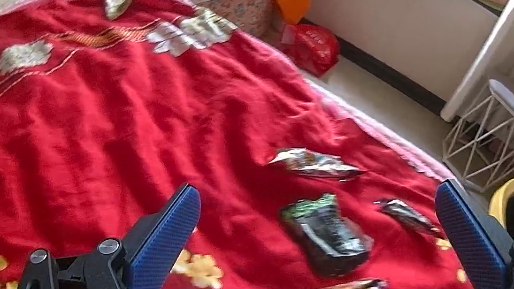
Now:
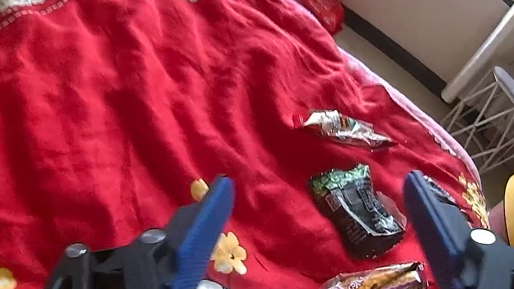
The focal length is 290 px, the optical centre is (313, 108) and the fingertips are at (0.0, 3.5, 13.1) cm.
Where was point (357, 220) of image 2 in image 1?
[319, 244]
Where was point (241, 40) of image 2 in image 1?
[218, 90]
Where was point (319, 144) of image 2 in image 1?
[288, 178]
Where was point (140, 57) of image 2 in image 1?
[131, 112]
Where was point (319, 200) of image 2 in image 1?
[288, 227]
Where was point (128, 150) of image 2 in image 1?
[124, 191]
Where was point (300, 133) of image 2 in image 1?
[270, 170]
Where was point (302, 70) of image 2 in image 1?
[274, 113]
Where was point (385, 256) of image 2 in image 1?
[351, 274]
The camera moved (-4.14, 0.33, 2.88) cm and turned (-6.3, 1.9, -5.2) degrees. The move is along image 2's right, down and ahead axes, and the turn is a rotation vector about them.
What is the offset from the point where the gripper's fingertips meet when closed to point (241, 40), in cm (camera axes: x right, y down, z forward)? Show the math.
In image 1: (218, 90)
Lens distortion: small
With the camera's turn undone = (218, 90) rotated by (6.3, -1.9, 5.2) degrees = (209, 48)
Disparity in x = 209 - 241 = -32 px
Pixels from centre = 209 - 313 = -104 px
Depth = (focal length * move right - pixels from centre * move ahead) / disparity = (290 * (-4.14) - (-104) * 2.88) / (-32) = (-1200.6 - (-299.52)) / (-32) = -901.08 / (-32) = 28.2 cm
Right of the camera ~ -7.4 cm
Down from the camera ~ -7.0 cm
From the fingertips = (right, down, depth) - fingertips = (-7.4, -7.0, 28.2) - (0.0, 3.5, 13.1) = (-7.4, -10.5, 15.1) cm
Between the fingers? no
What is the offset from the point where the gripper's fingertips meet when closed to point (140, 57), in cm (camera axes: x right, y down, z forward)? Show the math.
In image 1: (131, 112)
Lens distortion: too large to triangulate
Estimated depth ~ 20.5 cm
Right of the camera ~ -14.3 cm
Down from the camera ~ -4.2 cm
From the fingertips = (right, down, depth) - fingertips = (-14.3, -4.2, 20.5) - (0.0, 3.5, 13.1) = (-14.3, -7.7, 7.4) cm
Between the fingers? no
